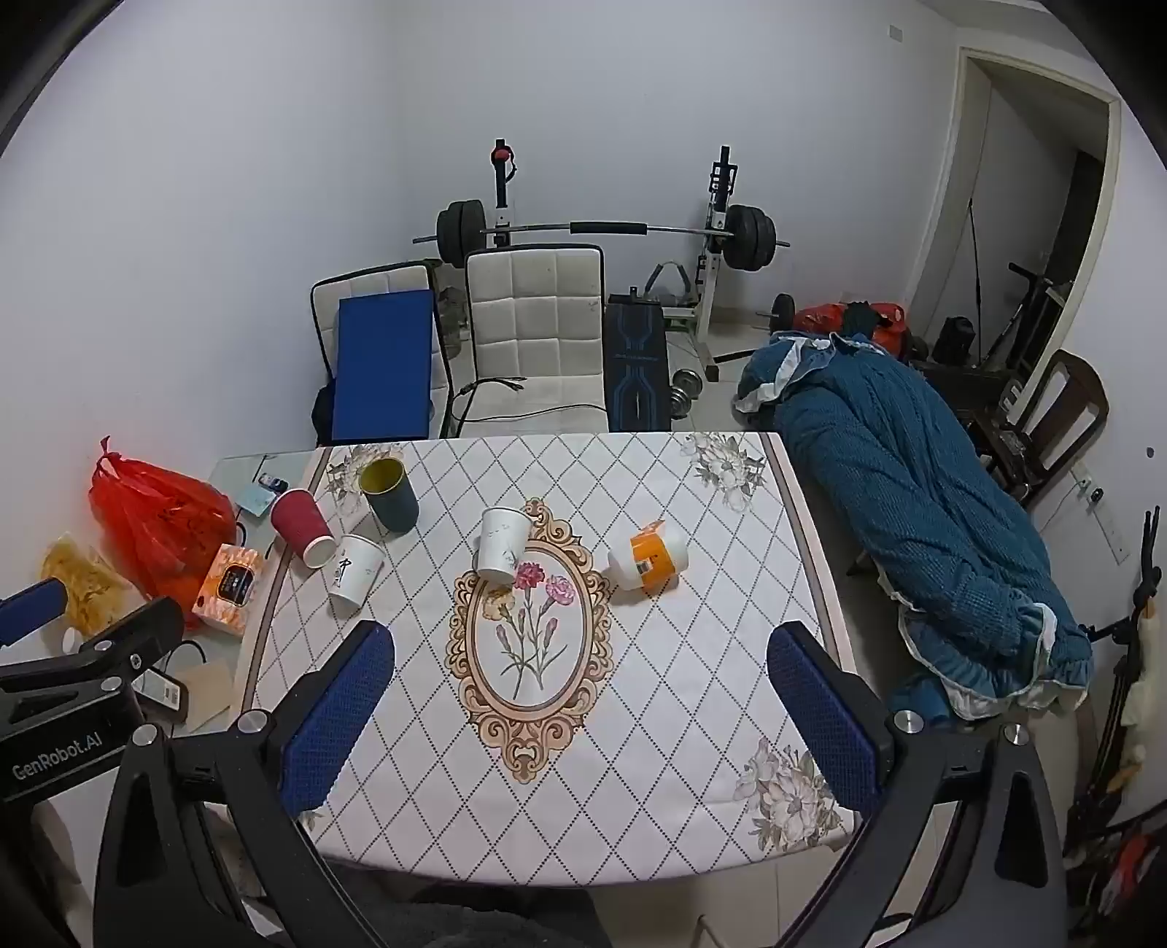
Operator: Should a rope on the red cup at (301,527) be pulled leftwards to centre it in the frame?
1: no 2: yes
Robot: 1
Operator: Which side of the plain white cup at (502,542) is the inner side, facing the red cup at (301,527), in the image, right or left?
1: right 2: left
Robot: 2
